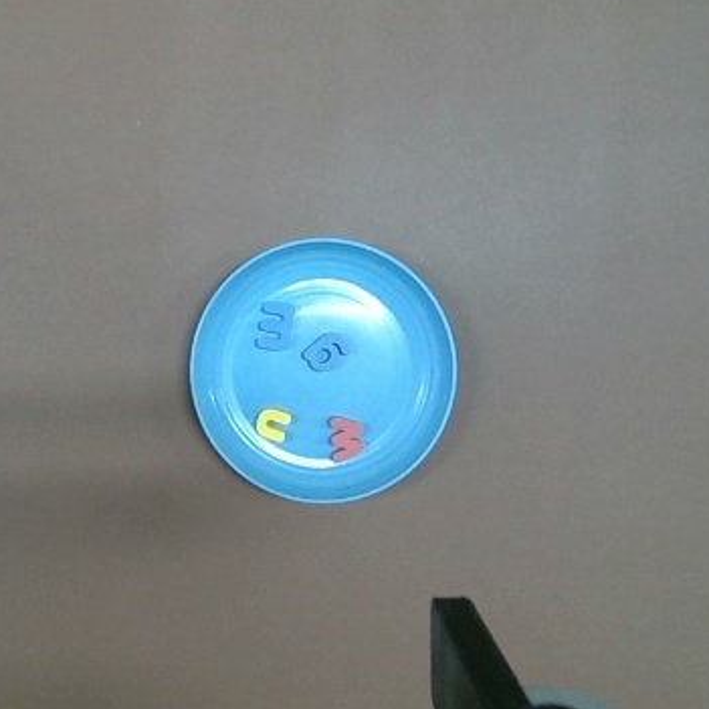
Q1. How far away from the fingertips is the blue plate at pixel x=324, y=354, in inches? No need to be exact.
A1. 17

